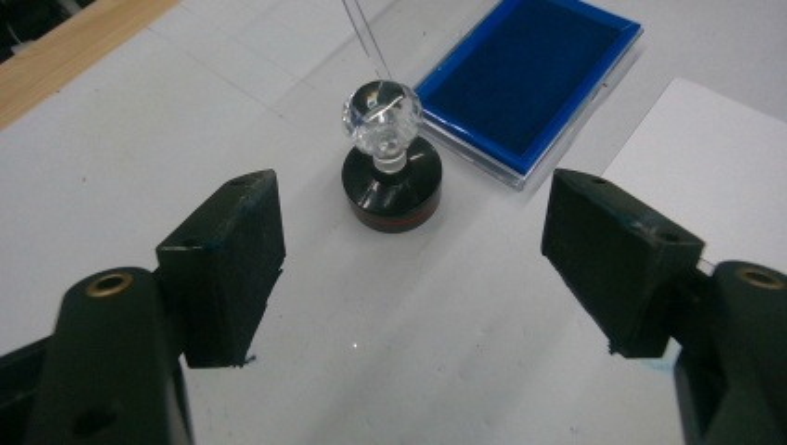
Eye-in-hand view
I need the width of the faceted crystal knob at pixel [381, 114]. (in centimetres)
3.4
